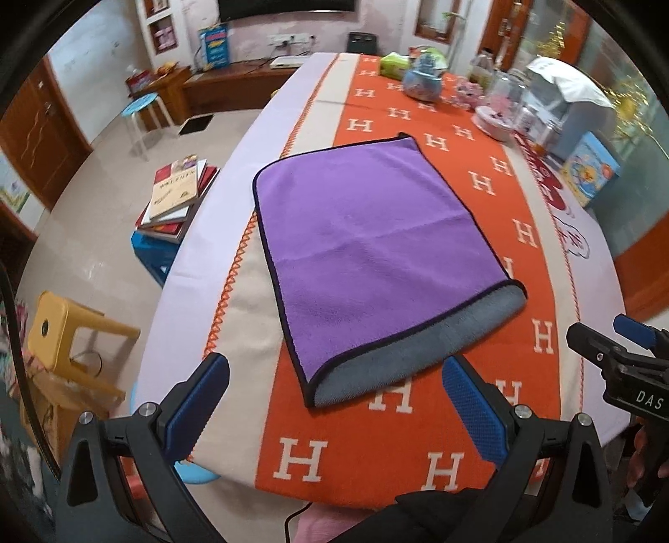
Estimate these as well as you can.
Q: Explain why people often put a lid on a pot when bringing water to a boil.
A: A lid traps heat and steam, so the water boils faster.
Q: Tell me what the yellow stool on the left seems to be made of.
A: The yellow stool appears to be made of plastic.
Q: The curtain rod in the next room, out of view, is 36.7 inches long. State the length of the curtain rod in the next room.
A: 36.7 inches
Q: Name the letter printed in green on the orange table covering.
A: The letters are cream-white, not green; they are H's.
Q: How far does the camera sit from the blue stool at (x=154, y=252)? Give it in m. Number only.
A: 0.616
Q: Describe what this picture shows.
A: A purple cloth with a dark border and one edge folded over lies on a table covered with an orange and cream patterned cloth, with gripper jaws in the foreground and household items around the room.
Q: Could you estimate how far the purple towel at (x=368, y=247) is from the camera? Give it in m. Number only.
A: 0.298
